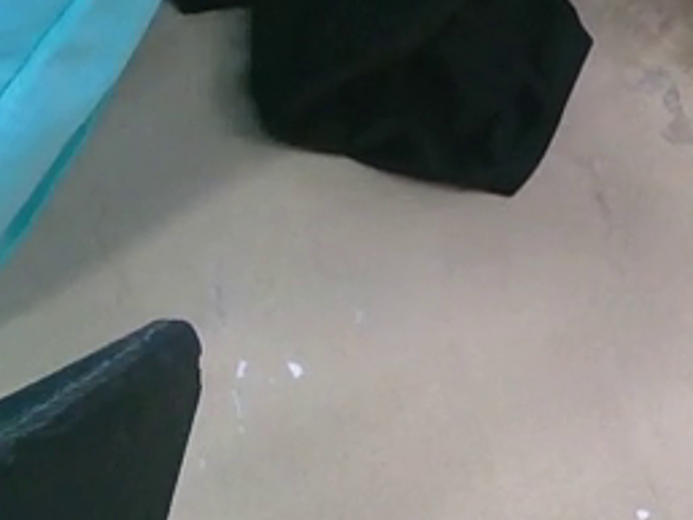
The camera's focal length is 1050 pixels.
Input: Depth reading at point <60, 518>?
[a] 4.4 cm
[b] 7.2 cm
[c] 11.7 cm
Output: [c]
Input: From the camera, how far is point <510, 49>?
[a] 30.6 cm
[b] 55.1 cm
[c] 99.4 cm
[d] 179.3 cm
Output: [b]
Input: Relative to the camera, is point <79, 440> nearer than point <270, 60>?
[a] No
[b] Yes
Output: [b]
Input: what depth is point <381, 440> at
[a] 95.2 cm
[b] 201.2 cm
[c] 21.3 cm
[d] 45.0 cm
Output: [d]
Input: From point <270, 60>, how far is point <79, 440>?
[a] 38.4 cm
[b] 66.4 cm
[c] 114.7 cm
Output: [a]
